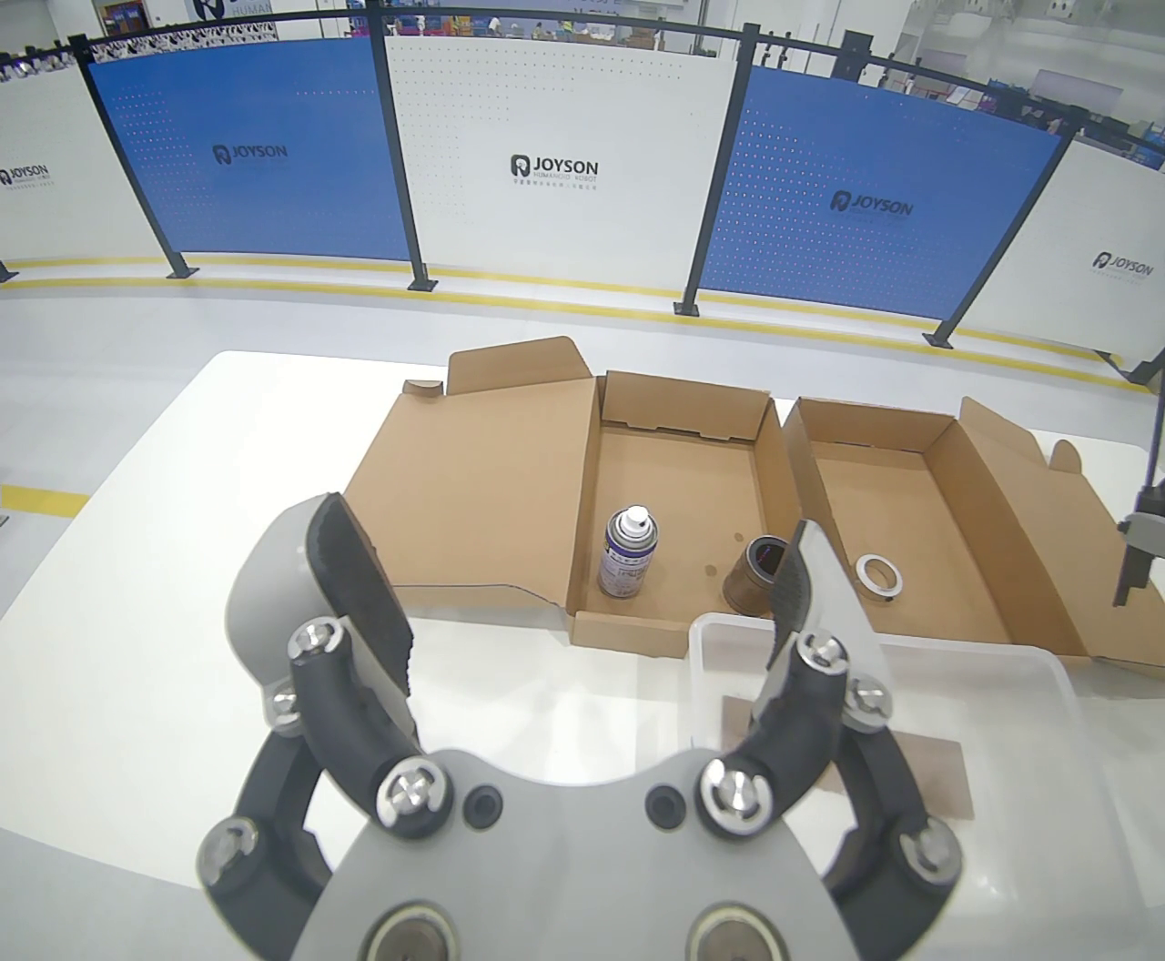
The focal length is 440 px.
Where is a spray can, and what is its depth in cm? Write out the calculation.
Position in the image: (628, 554)
Endpoints: (604, 548), (652, 555)
Span in pixels = √((652 - 604)² + (555 - 548)²) = 49 px
Physical span ≈ 4.1 cm
Depth = focal length × physical span / span in pixels = 440 × 4.1 / 49 = 36.8 cm
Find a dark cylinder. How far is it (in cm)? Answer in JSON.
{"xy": [753, 588], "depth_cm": 39.0}
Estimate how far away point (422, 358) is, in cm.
200.1
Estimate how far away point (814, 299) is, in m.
2.342
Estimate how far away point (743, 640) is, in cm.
33.3
